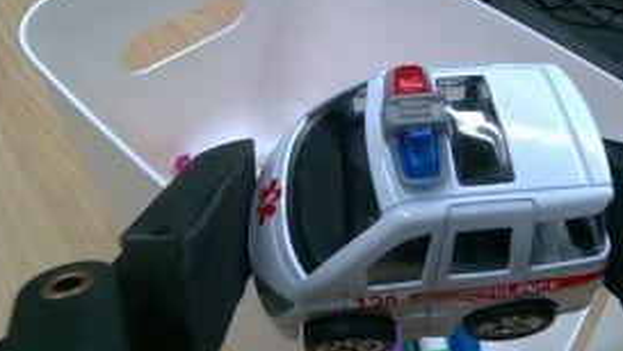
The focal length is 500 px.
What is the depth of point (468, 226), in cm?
7.4
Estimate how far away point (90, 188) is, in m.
0.316
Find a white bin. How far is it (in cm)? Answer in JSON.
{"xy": [348, 14], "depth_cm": 32.1}
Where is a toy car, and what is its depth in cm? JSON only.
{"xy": [432, 199], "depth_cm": 7.4}
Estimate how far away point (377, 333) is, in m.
0.082
